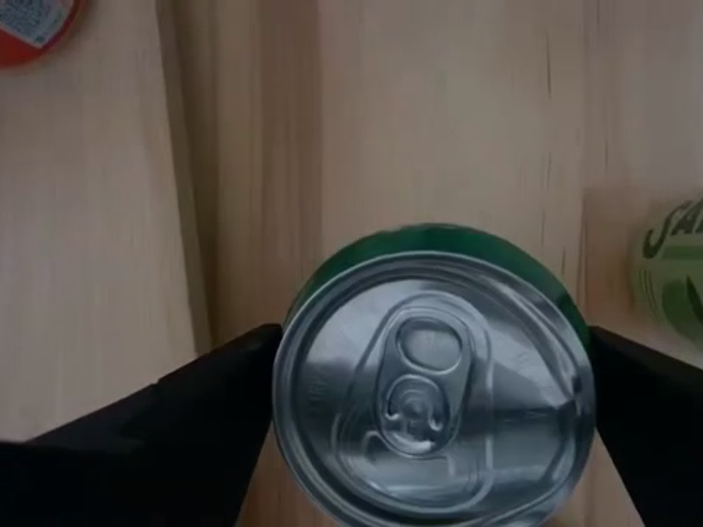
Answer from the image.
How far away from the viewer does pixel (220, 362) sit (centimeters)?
8.5

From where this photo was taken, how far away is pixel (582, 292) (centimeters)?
18.5

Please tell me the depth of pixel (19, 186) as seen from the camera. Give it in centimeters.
18.1

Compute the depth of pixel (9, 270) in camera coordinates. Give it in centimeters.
18.1

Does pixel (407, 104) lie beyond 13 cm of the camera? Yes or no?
yes

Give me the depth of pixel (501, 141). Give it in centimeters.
19.2

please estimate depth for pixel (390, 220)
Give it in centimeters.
20.1

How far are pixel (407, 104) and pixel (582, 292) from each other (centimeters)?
10.6

